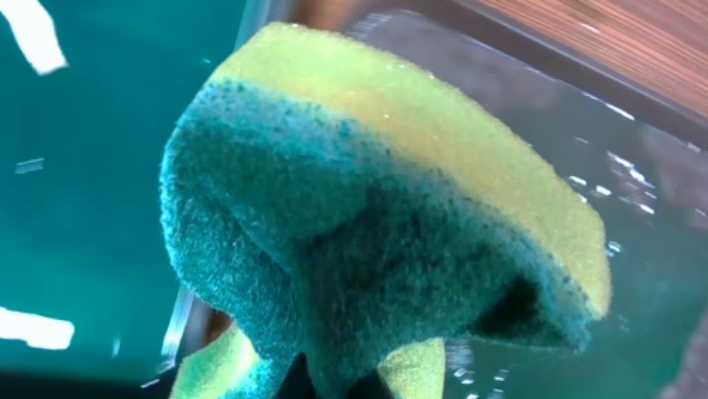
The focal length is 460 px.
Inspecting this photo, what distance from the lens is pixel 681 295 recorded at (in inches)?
14.40

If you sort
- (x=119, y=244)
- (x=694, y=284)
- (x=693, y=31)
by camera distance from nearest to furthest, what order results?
(x=119, y=244)
(x=693, y=31)
(x=694, y=284)

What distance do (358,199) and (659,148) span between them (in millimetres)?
321

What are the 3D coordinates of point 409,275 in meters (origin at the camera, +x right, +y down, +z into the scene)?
(0.010, 0.014, 0.081)

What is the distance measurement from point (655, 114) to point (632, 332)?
17.0 centimetres

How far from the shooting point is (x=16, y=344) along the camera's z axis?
234 millimetres

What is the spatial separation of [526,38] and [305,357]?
23.8cm

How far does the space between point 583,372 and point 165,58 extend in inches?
14.43

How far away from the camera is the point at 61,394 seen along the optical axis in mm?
236

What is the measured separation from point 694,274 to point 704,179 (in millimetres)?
78

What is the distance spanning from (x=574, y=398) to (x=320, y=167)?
1.229 feet

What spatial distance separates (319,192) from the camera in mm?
79

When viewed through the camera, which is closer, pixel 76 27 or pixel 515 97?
pixel 76 27

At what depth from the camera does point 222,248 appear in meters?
0.090

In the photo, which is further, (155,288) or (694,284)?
(694,284)

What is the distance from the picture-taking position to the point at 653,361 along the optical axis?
377mm

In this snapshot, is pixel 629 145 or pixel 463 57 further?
pixel 629 145

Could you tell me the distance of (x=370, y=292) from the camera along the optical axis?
0.269 ft

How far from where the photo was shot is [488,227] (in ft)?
0.255

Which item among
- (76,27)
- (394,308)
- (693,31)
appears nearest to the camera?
(394,308)

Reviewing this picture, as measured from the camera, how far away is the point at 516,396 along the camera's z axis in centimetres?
34.6

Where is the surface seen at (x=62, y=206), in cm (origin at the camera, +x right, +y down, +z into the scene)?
(-14.8, 0.4, 22.6)

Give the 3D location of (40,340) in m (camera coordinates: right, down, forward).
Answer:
(-0.170, 0.076, 0.237)
